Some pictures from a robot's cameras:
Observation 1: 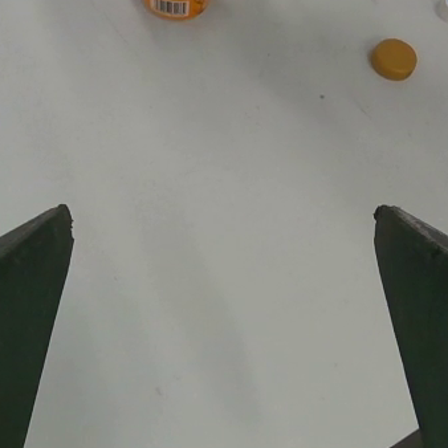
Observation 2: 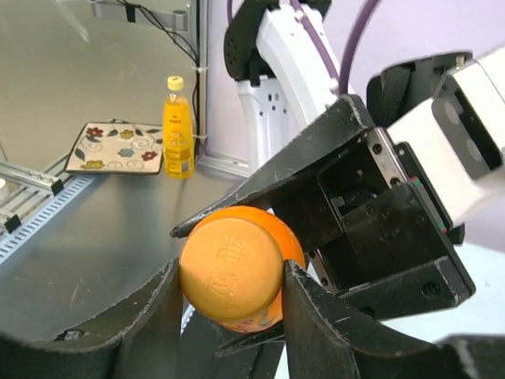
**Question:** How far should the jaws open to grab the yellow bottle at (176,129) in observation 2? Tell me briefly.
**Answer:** Probably around 0.061 m.

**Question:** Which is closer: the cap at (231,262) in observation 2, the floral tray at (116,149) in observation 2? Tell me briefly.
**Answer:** Should be the cap.

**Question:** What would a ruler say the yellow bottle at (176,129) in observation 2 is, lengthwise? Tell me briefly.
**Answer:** Estimated 0.224 m.

